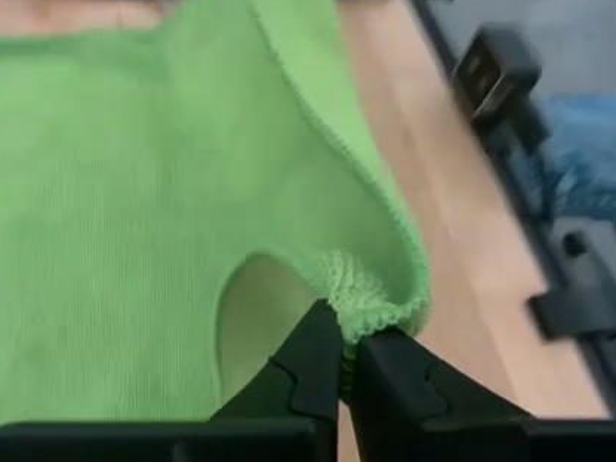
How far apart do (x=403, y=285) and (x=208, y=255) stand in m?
0.149

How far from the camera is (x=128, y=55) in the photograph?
30.7 centimetres

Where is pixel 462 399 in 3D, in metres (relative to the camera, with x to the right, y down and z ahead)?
(0.020, 0.022, 0.063)

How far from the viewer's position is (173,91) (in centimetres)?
29.4

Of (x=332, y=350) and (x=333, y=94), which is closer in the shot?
(x=332, y=350)

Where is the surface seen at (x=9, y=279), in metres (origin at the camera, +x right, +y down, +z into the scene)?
(-0.146, 0.024, 0.229)

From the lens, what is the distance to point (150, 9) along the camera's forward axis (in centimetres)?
35.8

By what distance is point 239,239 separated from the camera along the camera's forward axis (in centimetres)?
23.8

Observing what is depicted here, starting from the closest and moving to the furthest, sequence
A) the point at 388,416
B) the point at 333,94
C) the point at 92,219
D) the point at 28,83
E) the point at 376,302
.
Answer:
the point at 388,416 < the point at 376,302 < the point at 333,94 < the point at 92,219 < the point at 28,83

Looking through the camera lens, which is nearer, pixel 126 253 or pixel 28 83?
pixel 126 253

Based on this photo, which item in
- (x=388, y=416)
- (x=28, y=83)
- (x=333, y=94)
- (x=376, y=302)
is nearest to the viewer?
(x=388, y=416)

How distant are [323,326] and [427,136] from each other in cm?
25.7

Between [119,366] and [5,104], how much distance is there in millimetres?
177

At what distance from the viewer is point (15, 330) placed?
218mm

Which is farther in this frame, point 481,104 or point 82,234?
point 481,104

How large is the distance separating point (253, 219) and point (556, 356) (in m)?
0.171

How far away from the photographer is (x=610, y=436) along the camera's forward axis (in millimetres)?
35

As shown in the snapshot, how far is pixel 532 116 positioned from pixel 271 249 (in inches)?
7.27

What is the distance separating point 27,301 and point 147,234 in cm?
6.5

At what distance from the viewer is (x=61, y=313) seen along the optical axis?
0.737 feet

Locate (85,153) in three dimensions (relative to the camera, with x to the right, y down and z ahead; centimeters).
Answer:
(-12.7, -4.4, 27.0)

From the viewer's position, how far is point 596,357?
0.819 ft

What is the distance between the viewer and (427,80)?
1.159 ft
